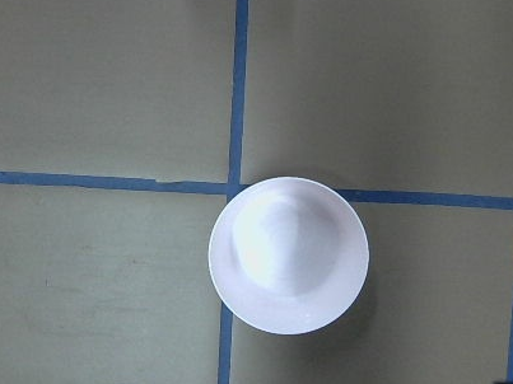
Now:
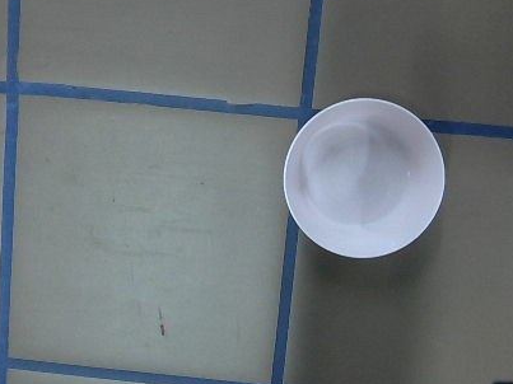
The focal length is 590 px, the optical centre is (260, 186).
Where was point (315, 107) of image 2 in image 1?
[242, 182]
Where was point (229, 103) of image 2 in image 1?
[158, 182]
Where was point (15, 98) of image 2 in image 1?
out of view
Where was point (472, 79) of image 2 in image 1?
[395, 149]
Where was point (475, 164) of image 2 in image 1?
[403, 232]
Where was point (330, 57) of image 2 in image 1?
[254, 133]
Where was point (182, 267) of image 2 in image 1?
[119, 346]
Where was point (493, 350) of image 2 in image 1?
out of view
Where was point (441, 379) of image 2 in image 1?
out of view
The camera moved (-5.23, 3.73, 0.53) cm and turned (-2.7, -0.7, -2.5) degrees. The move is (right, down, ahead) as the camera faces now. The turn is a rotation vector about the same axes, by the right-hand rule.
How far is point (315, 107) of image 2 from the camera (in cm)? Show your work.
Match in image 1: (242, 182)
Lens distortion: small
With the camera's turn undone = (242, 182) rotated by (2.7, 0.7, 2.5) degrees = (250, 154)
Disparity in x = 250 - 315 = -65 px
Pixels from centre = 250 - 260 = -10 px
Depth = (focal length * move right - pixels from centre * move ahead) / disparity = (590 * (-5.23) - (-10) * 0.53) / (-65) = (-3085.7 - (-5.3)) / (-65) = -3080.4 / (-65) = 47.4 cm
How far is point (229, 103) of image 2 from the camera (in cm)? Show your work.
Match in image 1: (158, 182)
Lens distortion: small
With the camera's turn undone = (158, 182) rotated by (2.7, 0.7, 2.5) degrees = (166, 150)
Disparity in x = 166 - 229 = -63 px
Pixels from centre = 166 - 260 = -94 px
Depth = (focal length * move right - pixels from centre * move ahead) / disparity = (590 * (-5.23) - (-94) * 0.53) / (-63) = (-3085.7 - (-49.82)) / (-63) = -3035.88 / (-63) = 48.2 cm
